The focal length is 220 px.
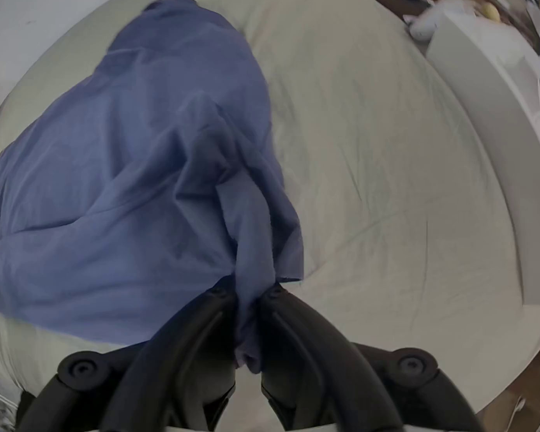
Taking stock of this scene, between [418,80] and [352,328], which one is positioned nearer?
[352,328]

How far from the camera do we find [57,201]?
0.170 metres

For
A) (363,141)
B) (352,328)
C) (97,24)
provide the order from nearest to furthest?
(352,328)
(363,141)
(97,24)

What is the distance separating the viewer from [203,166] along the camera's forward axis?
14.8cm

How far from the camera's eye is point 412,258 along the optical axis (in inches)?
5.36

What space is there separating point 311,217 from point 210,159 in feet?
0.264

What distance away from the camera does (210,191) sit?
0.152 meters

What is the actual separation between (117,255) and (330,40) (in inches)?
11.65

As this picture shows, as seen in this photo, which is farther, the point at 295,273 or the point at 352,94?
the point at 352,94

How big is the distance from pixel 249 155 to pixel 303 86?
8.5 centimetres

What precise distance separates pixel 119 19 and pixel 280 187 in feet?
1.800

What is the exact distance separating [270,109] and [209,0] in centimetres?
28.2

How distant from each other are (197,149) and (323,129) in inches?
3.83

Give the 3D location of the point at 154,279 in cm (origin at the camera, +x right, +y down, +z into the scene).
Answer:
(-8.8, 5.3, 15.4)

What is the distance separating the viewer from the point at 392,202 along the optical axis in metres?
0.144

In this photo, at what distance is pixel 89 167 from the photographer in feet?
0.572

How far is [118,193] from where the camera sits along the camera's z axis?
0.503ft

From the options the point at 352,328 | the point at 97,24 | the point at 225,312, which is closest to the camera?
the point at 225,312

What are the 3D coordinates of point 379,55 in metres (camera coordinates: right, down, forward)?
(0.119, -0.158, 0.170)

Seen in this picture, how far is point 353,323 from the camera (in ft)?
0.440

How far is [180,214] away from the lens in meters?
0.158

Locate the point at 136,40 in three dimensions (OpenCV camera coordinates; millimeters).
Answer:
(-176, -233, 194)
